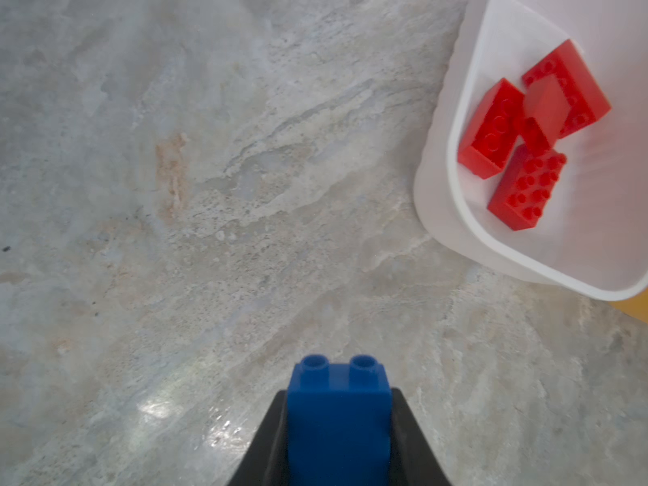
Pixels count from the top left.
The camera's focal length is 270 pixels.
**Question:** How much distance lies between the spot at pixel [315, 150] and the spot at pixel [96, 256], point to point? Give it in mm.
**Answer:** 153 mm.

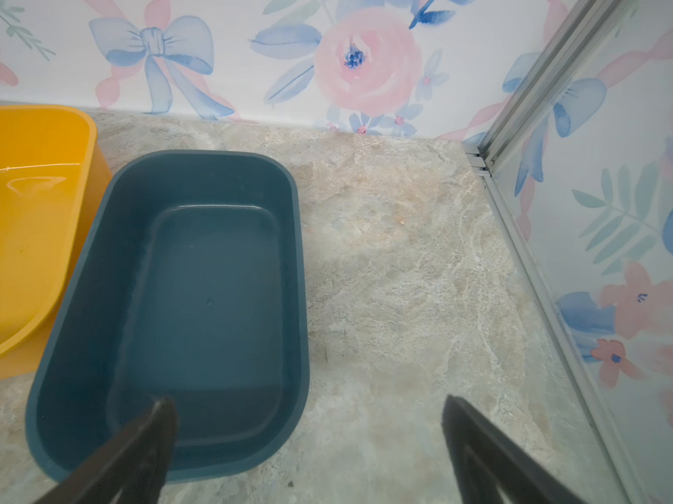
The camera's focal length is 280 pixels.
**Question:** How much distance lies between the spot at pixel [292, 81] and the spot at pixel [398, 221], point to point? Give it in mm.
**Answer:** 234 mm.

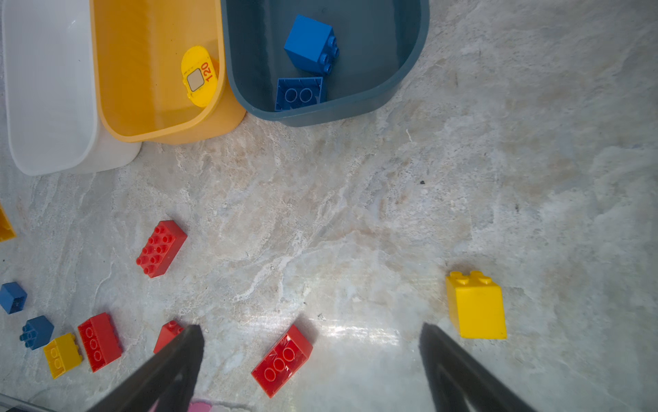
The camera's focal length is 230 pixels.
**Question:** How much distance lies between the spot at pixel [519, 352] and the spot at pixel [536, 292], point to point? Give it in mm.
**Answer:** 51 mm.

